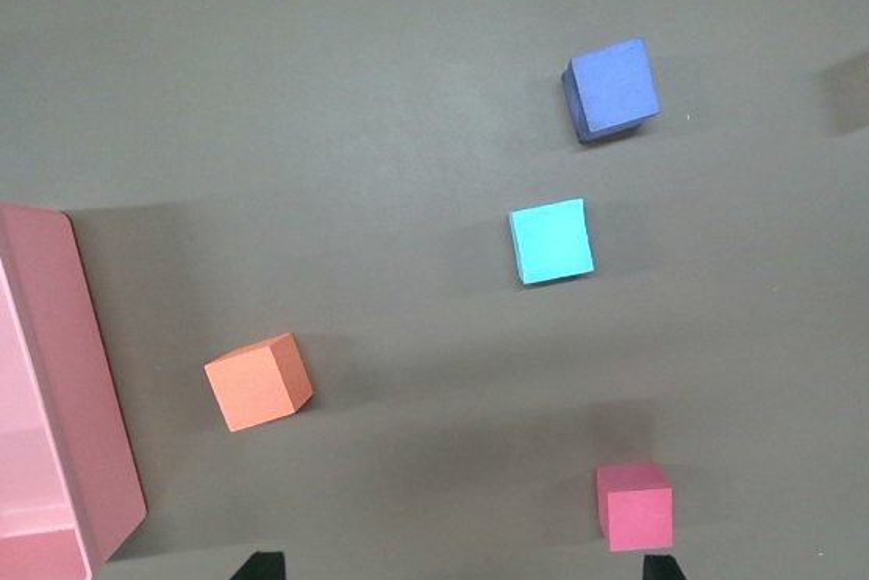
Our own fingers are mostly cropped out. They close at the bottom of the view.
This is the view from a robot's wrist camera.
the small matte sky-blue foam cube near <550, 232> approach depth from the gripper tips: 0.34 meters
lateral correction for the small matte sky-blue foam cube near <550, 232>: right
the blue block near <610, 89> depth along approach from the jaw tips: 0.33 meters
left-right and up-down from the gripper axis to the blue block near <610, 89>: right: 0.09 meters, then up: 0.23 meters
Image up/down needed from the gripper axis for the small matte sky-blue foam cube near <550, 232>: up
